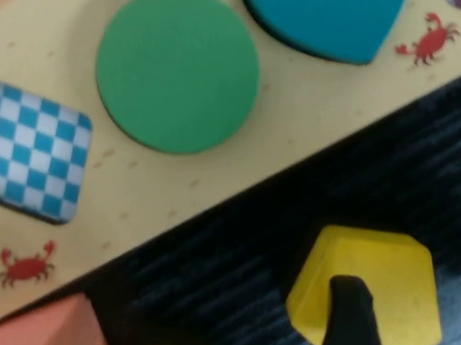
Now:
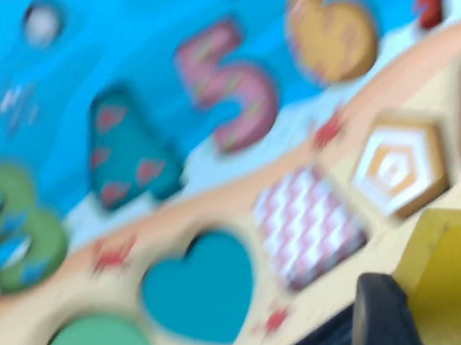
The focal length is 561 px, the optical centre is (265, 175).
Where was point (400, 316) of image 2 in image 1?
on the gripper
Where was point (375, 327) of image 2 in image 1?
on the gripper
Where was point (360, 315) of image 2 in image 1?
on the gripper
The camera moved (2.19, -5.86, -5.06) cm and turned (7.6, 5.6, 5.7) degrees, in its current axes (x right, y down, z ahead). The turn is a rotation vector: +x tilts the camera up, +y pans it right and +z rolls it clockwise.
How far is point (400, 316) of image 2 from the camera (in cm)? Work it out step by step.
Same point in image 1: it moves with the camera, so can't triangulate
Depth by eye: about 9.3 cm
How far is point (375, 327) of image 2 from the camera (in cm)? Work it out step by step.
Same point in image 1: it moves with the camera, so can't triangulate
Depth by eye: about 8.9 cm
